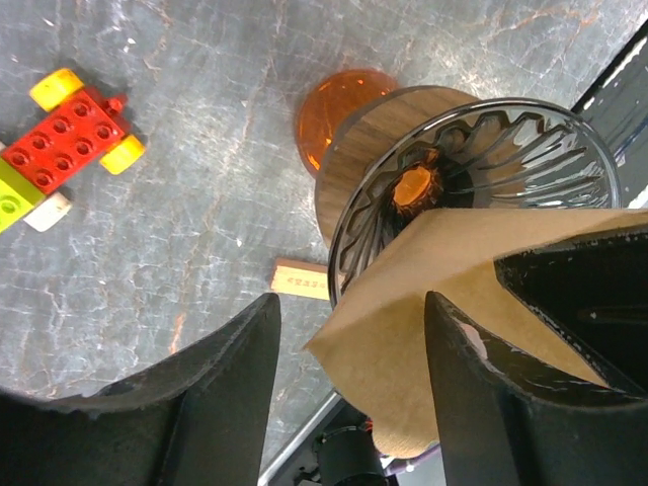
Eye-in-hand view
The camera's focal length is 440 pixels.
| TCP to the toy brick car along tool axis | 4.6 inches. |
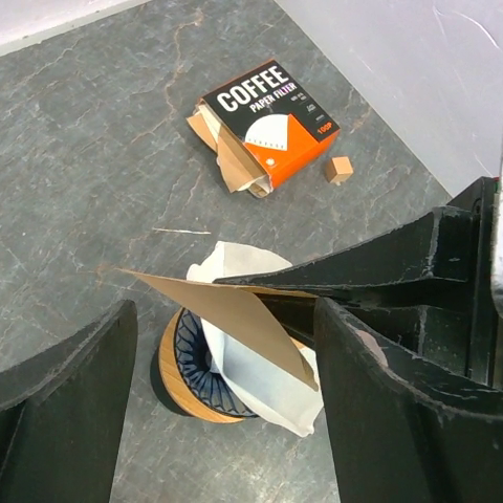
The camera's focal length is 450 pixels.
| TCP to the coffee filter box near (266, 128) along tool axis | 15.3 inches. |
